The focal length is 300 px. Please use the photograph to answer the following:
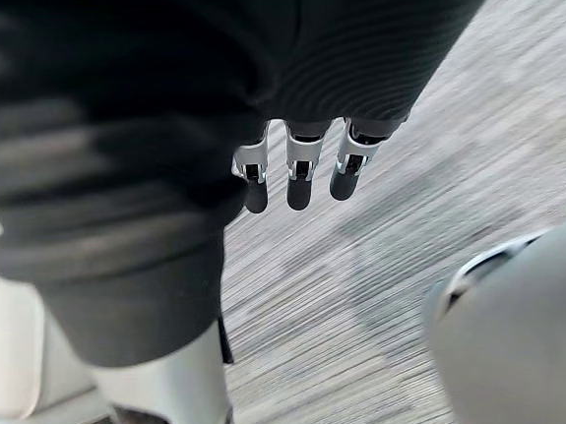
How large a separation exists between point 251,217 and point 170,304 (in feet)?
2.071

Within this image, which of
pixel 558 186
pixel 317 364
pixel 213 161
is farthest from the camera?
pixel 317 364

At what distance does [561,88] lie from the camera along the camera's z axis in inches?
18.30

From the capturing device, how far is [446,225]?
513mm

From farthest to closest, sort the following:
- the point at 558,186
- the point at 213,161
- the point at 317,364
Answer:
1. the point at 317,364
2. the point at 558,186
3. the point at 213,161

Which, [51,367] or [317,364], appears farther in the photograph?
[317,364]

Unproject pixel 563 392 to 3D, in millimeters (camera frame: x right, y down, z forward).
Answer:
(155, 100, 160)

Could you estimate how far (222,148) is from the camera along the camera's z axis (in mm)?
55

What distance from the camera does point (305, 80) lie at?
6.7cm

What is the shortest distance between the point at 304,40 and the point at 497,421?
24.7 cm

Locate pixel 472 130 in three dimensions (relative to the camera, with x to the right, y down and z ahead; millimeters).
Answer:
(320, -137, 512)

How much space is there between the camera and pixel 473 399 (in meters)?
0.198

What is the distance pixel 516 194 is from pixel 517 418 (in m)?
0.405

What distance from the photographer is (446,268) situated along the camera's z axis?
0.507 meters

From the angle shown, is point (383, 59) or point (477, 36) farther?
point (477, 36)

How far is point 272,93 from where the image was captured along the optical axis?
6.4cm

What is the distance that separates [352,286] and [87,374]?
51.6 cm

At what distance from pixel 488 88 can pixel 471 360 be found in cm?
48.4

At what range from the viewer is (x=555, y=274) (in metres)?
0.188

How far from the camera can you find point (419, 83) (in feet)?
0.261

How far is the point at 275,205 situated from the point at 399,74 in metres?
0.594

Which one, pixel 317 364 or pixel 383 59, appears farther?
pixel 317 364

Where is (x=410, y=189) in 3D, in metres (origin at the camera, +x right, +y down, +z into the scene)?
(0.231, -0.040, 0.544)
